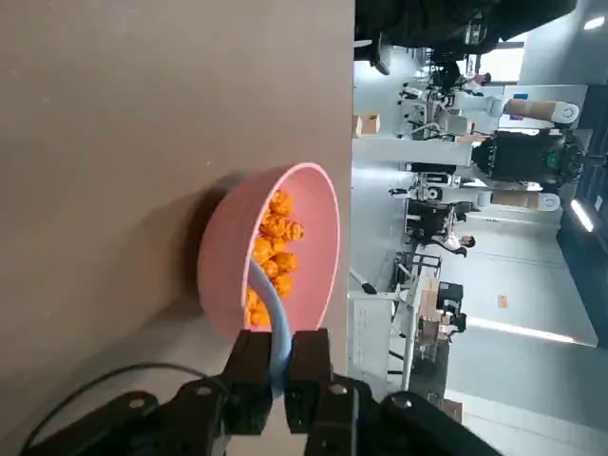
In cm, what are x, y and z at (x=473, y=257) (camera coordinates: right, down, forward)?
(316.0, 49.3, 694.5)

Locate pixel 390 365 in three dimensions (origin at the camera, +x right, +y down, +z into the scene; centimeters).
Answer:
(69.3, 110.2, 302.6)

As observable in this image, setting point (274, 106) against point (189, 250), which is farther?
point (274, 106)

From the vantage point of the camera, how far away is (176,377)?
0.224 m

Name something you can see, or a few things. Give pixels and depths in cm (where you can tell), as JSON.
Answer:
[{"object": "pink bowl", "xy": [223, 253], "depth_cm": 19.1}, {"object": "handle", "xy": [278, 325]}]

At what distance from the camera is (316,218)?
288 millimetres

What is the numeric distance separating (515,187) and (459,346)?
4.229m

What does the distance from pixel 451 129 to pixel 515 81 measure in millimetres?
2451

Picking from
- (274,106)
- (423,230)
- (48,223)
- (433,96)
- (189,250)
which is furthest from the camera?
(423,230)

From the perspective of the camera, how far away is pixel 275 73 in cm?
28.8

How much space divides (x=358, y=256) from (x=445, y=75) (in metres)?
2.899

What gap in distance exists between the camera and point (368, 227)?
414.7 centimetres

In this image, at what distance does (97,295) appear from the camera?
166 millimetres

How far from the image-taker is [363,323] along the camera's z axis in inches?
100.84

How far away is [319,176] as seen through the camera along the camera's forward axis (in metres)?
0.249

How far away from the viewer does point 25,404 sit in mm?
143

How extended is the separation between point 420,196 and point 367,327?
3.341 feet

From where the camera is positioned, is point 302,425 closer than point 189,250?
Yes
